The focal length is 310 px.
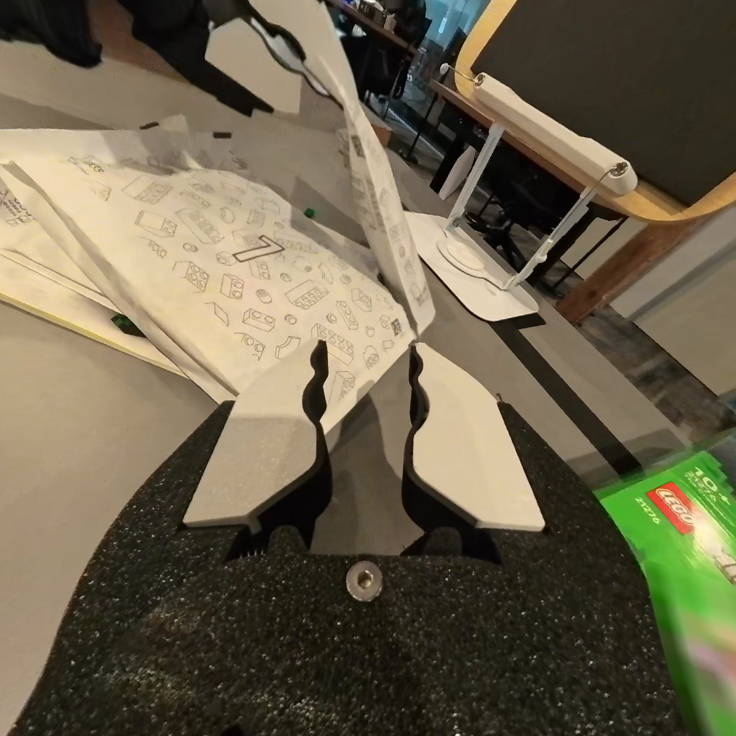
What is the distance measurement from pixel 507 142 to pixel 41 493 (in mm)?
2083

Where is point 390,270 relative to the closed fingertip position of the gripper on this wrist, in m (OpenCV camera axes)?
(0.017, -0.063, 0.088)

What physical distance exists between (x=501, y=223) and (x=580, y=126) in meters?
2.328

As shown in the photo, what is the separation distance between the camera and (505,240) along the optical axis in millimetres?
2387

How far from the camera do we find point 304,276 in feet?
0.664

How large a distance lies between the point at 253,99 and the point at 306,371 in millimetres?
191

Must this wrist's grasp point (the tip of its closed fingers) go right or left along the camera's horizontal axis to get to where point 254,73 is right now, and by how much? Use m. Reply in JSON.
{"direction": "left", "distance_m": 0.066}

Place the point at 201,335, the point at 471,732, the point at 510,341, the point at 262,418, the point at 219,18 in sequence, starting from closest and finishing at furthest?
the point at 471,732 < the point at 262,418 < the point at 201,335 < the point at 219,18 < the point at 510,341

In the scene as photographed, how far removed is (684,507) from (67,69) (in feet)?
2.111

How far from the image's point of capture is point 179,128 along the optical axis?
8.53 inches

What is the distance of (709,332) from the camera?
2630 millimetres

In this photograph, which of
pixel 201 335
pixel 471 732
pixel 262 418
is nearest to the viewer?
pixel 471 732

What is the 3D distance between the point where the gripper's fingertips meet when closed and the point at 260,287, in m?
0.080

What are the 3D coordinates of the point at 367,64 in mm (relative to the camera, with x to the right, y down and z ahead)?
(-8, -2539, 2588)

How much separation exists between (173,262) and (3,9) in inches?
7.19

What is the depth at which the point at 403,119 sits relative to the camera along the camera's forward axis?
467.0 cm

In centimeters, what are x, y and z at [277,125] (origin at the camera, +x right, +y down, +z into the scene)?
(-14.2, -38.1, 48.5)

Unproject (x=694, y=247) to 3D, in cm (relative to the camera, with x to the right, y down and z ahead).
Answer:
(269.0, -99.8, 254.8)

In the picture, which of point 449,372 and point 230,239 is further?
point 230,239

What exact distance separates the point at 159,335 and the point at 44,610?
0.108 metres

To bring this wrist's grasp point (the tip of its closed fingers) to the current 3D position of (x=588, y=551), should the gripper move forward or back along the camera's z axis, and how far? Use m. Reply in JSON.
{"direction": "back", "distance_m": 0.086}

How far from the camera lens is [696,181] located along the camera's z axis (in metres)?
0.248

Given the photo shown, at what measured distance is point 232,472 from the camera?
0.071 metres

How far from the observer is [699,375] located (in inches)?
107.11

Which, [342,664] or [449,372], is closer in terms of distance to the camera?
[342,664]

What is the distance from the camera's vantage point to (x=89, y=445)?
0.450 feet

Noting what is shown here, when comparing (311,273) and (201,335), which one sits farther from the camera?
(311,273)
